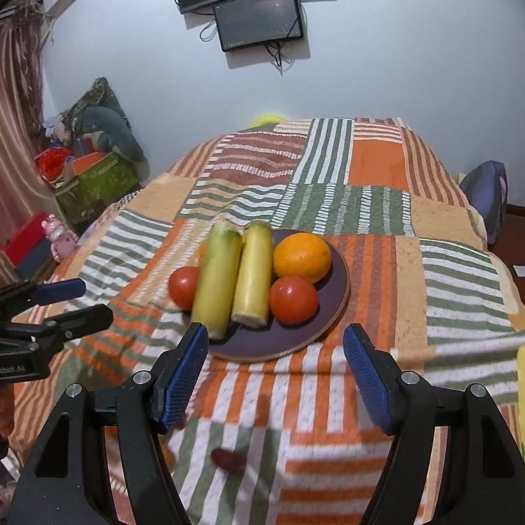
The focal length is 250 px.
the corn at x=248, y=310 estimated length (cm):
11
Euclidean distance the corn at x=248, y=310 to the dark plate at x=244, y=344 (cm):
3
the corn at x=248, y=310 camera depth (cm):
23
